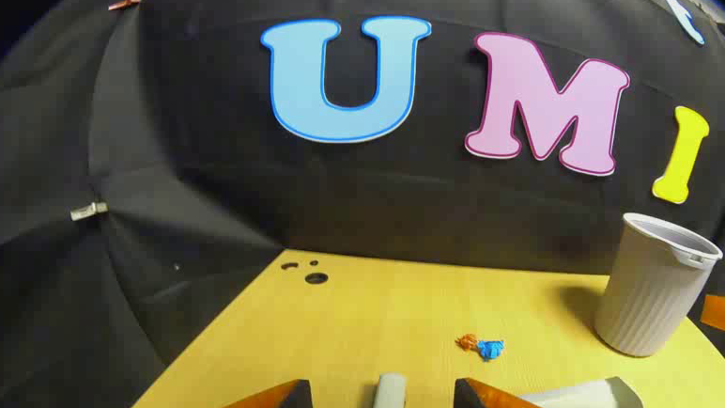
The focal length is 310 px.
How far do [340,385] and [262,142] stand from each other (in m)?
0.497

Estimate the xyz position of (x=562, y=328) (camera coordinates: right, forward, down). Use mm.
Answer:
(351, 397, 233)

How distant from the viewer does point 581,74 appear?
1.246ft

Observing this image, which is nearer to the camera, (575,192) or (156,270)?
(575,192)

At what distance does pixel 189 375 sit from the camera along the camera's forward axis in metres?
0.308

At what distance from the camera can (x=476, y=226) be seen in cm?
56.5

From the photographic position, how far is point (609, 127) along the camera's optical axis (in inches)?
16.07

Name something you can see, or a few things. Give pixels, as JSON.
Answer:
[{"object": "yellow wooden desktop", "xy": [379, 318]}, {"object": "bin", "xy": [654, 284]}]

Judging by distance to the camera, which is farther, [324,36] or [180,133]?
[180,133]

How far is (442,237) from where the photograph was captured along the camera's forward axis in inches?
23.20

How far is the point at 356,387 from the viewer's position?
313 millimetres

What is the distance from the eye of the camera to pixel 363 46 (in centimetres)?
44.1

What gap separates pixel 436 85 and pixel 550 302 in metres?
0.504

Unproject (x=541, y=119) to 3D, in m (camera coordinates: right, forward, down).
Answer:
(0.305, 0.443, -0.181)

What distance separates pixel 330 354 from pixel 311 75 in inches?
20.07

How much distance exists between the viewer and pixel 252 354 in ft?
1.209

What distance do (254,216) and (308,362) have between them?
395mm
